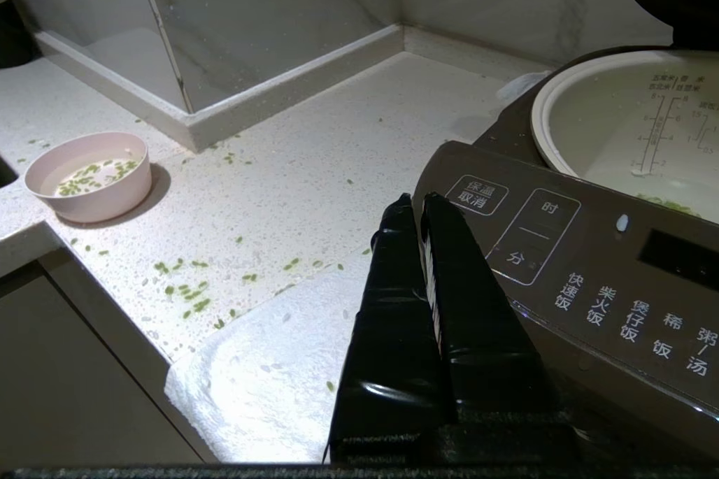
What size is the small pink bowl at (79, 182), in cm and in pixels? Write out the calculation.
Physical span ≈ 12.3 cm
Opposite edges: (36, 196), (149, 160)
Span in pixels = √((149 − 36)² + (196 − 160)²) = 119 px
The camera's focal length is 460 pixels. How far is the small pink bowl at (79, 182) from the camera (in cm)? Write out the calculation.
Distance = focal length × physical span / span in pixels = 460 × 12.3 / 119 = 47.5 cm
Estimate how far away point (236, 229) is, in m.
0.468
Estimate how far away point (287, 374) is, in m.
0.341
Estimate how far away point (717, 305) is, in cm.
14.1
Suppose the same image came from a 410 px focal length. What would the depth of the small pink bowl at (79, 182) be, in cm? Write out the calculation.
Distance = focal length × physical span / span in pixels = 410 × 12.3 / 119 = 42.4 cm
